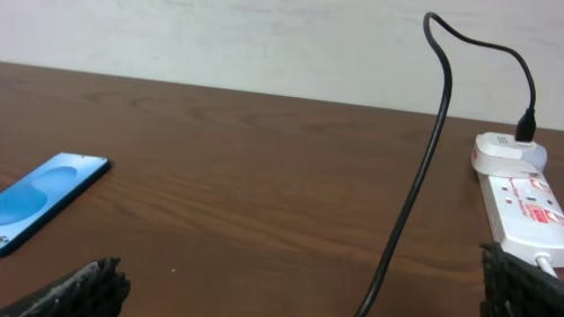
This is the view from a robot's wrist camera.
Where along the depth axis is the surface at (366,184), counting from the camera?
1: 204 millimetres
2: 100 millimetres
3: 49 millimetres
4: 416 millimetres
4: 416 millimetres
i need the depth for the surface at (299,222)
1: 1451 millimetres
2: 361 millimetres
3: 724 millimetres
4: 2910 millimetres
2: 361 millimetres
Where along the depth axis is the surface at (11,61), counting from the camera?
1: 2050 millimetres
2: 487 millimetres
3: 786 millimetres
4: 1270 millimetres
3: 786 millimetres
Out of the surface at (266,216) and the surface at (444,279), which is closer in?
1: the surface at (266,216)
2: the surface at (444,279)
2: the surface at (444,279)
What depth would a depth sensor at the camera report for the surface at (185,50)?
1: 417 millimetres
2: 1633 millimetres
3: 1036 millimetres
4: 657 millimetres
4: 657 millimetres
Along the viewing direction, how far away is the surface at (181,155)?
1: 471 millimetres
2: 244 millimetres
1: 471 millimetres
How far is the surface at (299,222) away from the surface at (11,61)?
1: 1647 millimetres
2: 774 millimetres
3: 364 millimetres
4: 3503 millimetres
2: 774 millimetres
